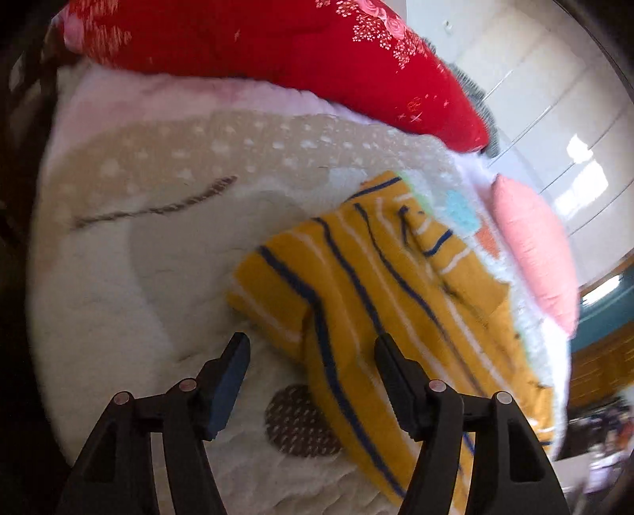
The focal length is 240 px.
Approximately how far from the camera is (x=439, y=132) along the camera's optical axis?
42.4 cm

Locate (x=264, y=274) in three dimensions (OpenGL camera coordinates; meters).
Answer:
(-0.022, -0.001, -0.111)

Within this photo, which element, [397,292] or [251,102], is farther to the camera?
[251,102]

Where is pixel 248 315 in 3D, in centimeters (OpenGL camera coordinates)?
(-3.1, -2.1, -11.3)

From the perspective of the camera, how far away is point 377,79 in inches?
10.78

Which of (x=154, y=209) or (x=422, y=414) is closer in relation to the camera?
(x=422, y=414)

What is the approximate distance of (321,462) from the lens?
0.325 ft

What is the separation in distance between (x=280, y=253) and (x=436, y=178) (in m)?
0.352

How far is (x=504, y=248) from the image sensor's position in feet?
1.259

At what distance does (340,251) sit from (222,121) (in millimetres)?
175

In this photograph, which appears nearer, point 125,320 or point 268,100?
point 125,320

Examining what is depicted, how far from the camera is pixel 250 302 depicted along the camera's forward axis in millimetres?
110

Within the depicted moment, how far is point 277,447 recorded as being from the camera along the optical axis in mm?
95

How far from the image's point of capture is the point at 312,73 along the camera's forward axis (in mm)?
265

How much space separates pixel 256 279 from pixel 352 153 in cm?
21.1

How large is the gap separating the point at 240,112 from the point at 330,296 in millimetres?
214

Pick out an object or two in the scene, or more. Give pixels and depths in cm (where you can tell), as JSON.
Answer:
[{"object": "pink pillow", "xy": [535, 246]}, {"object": "quilted bedspread", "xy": [131, 301], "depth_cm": 9.3}]

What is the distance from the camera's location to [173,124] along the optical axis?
159mm
